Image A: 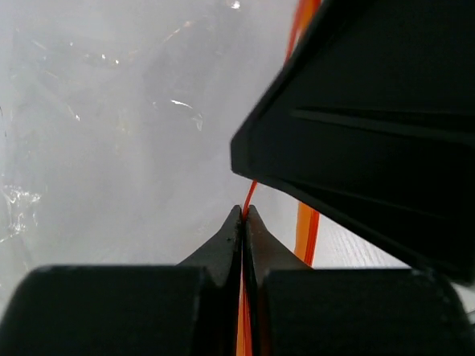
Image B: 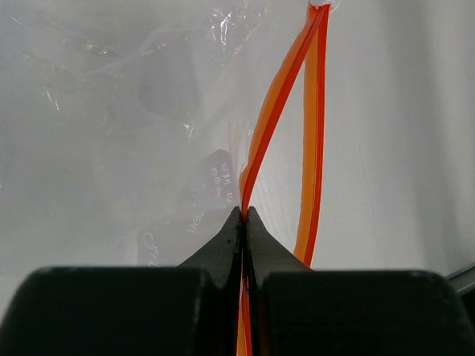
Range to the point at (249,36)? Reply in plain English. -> The distance from the camera to the point at (249,36) comes out to 30.8cm.
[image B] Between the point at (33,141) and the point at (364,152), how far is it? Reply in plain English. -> Between the point at (364,152) and the point at (33,141), the distance is 33.1cm.
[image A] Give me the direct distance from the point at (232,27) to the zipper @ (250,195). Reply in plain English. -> The distance from the point at (232,27) to the zipper @ (250,195) is 16.4cm.
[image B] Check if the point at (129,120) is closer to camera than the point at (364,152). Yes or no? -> Yes.
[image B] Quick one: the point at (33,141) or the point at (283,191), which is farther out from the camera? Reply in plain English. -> When the point at (283,191) and the point at (33,141) are compared by camera distance, the farther is the point at (283,191).
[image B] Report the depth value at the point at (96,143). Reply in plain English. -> The distance from the camera to the point at (96,143) comes out to 28.0cm.
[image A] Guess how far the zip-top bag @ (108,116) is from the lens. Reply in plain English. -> The zip-top bag @ (108,116) sits 29.4cm from the camera.
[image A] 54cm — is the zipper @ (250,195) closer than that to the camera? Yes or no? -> Yes.
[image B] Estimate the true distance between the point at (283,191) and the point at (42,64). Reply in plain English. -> Taking depth into account, the point at (283,191) and the point at (42,64) are 24.9cm apart.
